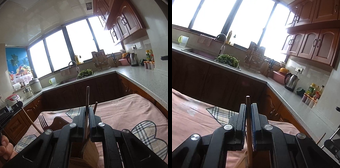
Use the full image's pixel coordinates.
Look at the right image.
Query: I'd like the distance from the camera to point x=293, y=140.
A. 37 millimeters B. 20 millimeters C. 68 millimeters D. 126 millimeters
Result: C
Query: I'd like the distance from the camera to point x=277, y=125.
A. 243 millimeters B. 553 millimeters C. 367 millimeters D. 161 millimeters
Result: B
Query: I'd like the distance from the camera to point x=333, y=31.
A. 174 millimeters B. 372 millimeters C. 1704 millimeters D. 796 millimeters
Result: D
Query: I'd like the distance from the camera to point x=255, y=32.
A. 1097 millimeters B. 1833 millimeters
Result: B
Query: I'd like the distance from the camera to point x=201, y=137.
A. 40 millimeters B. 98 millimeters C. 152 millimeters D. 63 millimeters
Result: D
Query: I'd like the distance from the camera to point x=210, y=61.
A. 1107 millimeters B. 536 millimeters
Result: A
